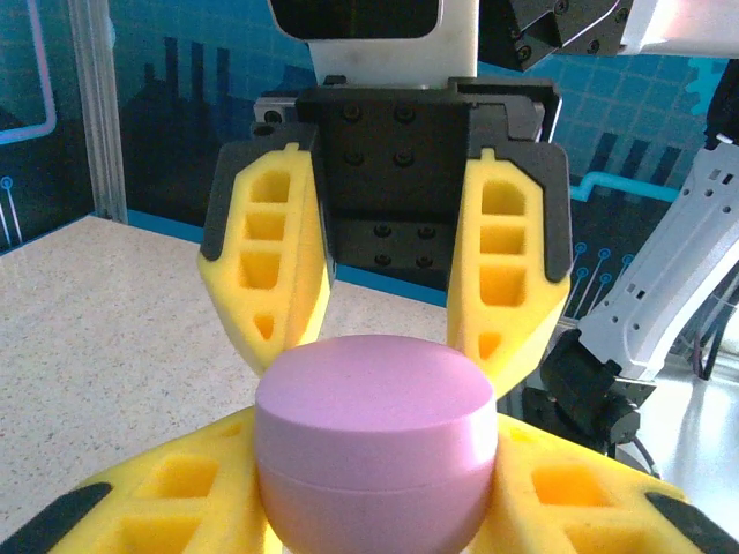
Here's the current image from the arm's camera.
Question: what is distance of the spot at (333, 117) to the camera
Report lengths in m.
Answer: Approximately 0.134 m.

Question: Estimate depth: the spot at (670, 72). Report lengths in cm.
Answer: I'd say 57.2 cm.

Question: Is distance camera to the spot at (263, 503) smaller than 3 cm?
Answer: no

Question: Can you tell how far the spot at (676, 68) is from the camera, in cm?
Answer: Close to 56.9 cm.

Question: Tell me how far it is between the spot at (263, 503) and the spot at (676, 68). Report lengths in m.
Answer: Roughly 0.714 m.

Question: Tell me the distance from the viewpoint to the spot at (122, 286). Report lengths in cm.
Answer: The camera is 61.3 cm from the spot at (122, 286).

